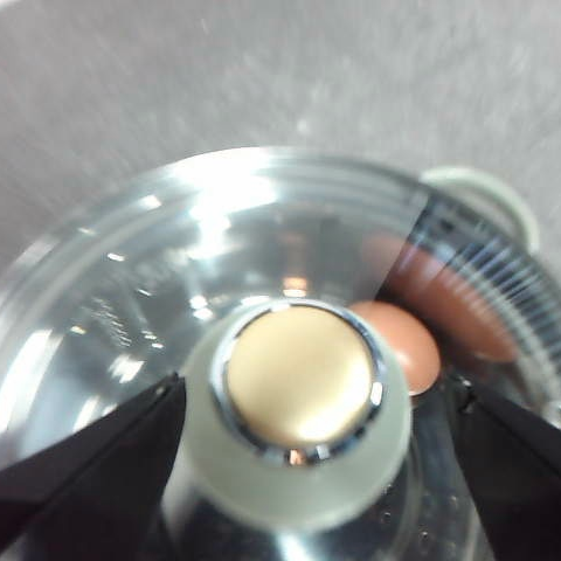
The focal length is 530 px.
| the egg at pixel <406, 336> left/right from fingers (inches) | 2 to the right |
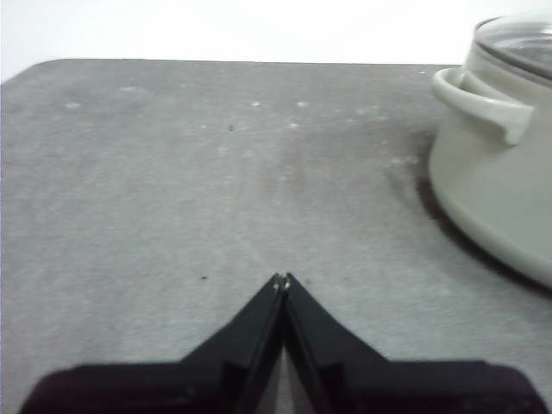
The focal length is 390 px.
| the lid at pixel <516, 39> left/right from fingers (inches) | 8 to the right |
